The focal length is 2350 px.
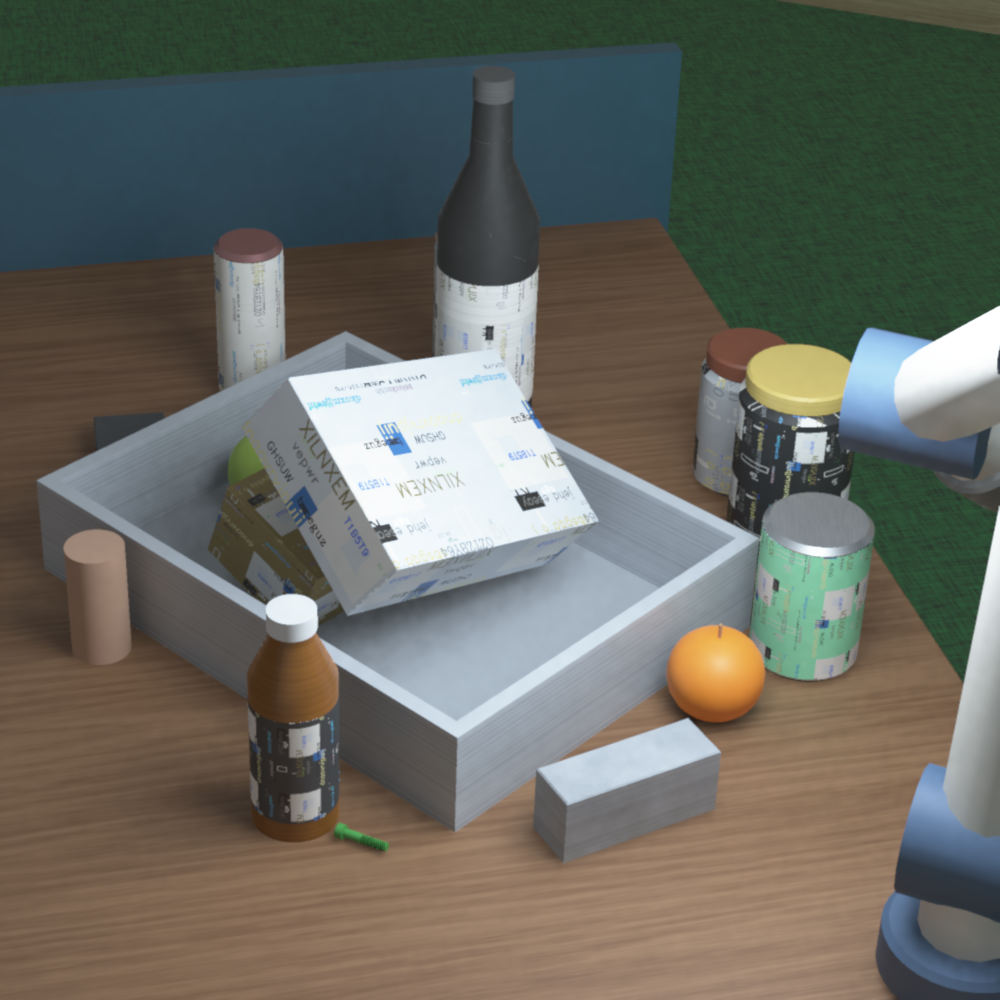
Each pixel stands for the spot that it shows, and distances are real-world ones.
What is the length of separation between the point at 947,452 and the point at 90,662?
592 mm

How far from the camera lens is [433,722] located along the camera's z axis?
142.3cm

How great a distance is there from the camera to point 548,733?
4.892ft

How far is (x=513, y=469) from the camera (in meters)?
1.595

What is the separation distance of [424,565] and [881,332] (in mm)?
321

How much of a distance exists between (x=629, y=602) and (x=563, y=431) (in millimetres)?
235

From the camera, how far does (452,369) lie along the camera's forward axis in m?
1.615

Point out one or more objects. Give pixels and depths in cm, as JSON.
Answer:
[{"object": "cylinder", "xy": [97, 596], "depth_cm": 155.1}, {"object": "bolt", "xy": [359, 837], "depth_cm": 143.6}]

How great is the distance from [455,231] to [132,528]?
33.1 cm

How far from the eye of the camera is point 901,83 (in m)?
4.073

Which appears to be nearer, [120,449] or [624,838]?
[624,838]

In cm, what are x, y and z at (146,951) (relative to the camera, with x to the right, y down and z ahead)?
(-20.4, 26.1, 135.9)

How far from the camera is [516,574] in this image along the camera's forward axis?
1680mm

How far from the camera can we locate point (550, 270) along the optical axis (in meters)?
2.075

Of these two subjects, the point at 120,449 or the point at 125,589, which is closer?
the point at 125,589

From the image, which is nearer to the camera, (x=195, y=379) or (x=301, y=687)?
(x=301, y=687)

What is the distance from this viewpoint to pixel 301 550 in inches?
61.90

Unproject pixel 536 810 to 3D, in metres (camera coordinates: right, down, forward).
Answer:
(0.022, 0.191, 1.447)
